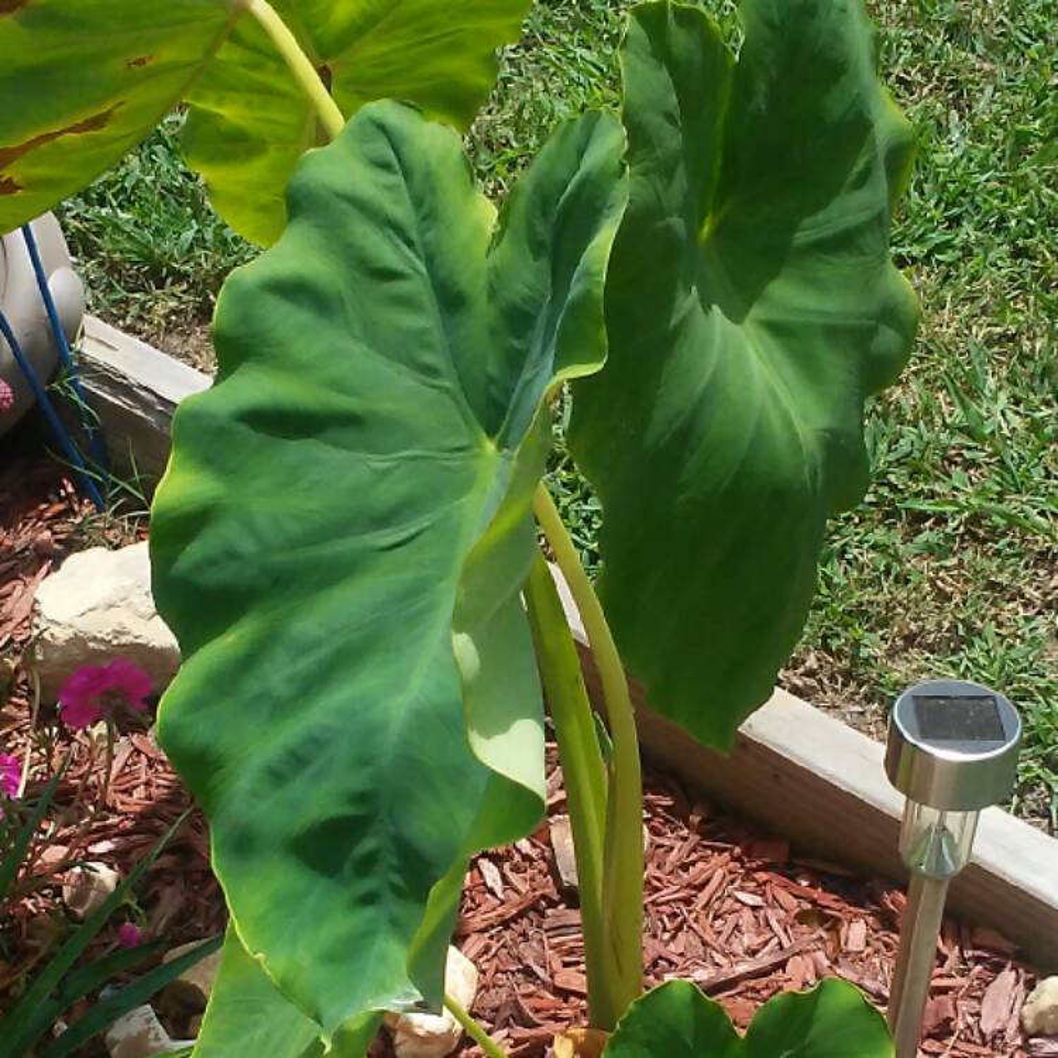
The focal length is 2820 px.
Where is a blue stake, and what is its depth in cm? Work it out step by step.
Pixel: (65, 349)
Endpoints: (26, 225), (105, 473)
Apparent span = √((105 - 26)² + (473 - 225)²) = 260 px
Physical span ≈ 15.7 cm
Distance from the camera = focal length · physical span / apparent span = 2820 · 15.7 / 260 = 170.3 cm
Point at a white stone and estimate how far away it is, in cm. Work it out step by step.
Pixel: (102, 618)
Endpoints: (35, 628), (157, 611)
Apparent span = √((157 - 35)² + (628 - 611)²) = 123 px
Physical span ≈ 6.8 cm
Distance from the camera = focal length · physical span / apparent span = 2820 · 6.8 / 123 = 155.9 cm
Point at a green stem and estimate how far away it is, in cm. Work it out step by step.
Pixel: (622, 768)
Endpoints: (542, 484), (639, 992)
Apparent span = √((639 - 542)² + (992 - 484)²) = 517 px
Physical span ≈ 22.7 cm
Distance from the camera = focal length · physical span / apparent span = 2820 · 22.7 / 517 = 123.8 cm
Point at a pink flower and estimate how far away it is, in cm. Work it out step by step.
Pixel: (103, 691)
Endpoints: (61, 706), (148, 676)
Apparent span = √((148 - 61)² + (706 - 676)²) = 92 px
Physical span ≈ 4.7 cm
Distance from the camera = focal length · physical span / apparent span = 2820 · 4.7 / 92 = 144.1 cm
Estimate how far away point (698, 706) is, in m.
1.192
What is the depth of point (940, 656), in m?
1.560
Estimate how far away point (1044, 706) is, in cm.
152.6
